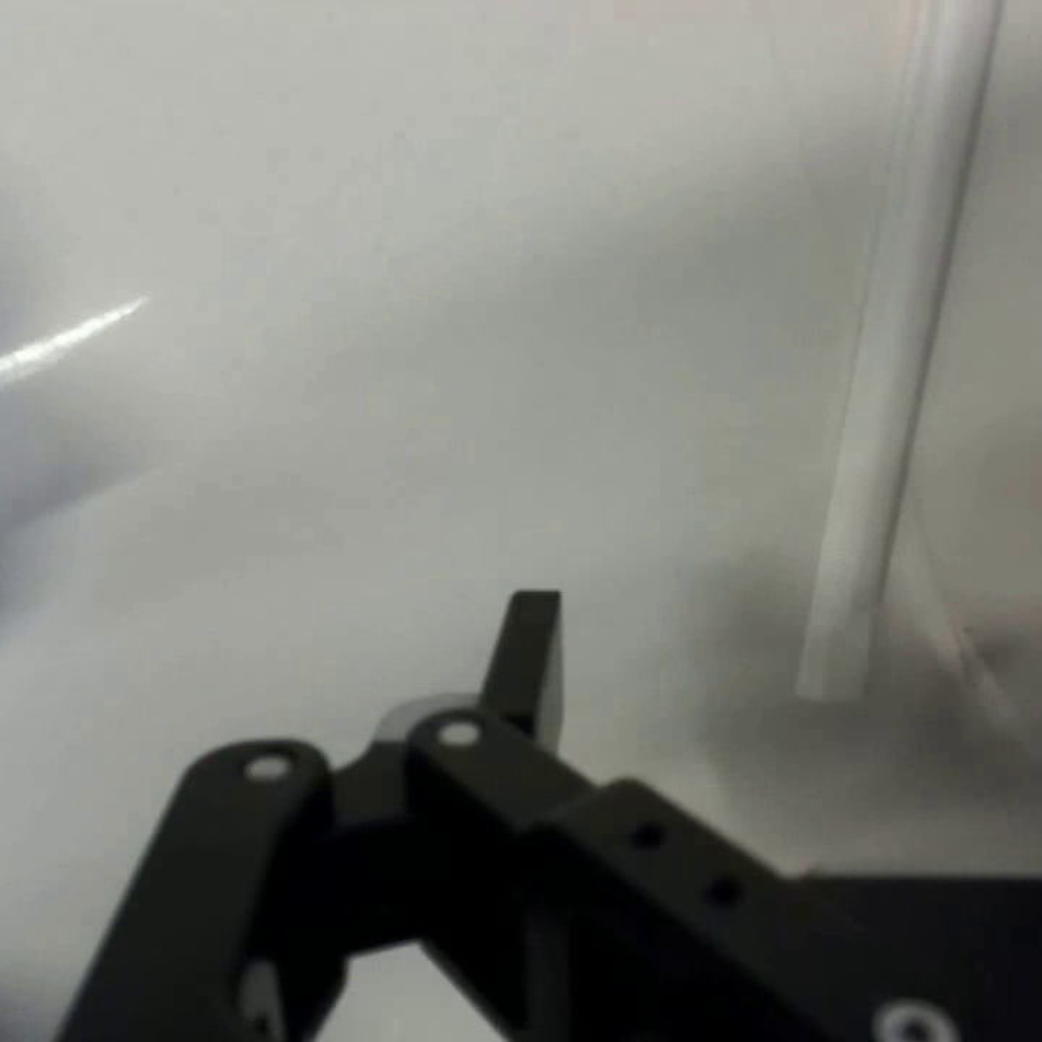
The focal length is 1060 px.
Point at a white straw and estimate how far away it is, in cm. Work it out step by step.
Pixel: (899, 349)
Endpoints: (855, 341), (931, 355)
Size in the image = √((931 − 855)² + (355 − 341)²) = 77 px
Actual size ≈ 1.4 cm
Depth = focal length × actual size / size in the image = 1060 × 1.4 / 77 = 19.3 cm
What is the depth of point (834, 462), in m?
0.198
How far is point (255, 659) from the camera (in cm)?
20.8
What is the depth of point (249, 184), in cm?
17.1
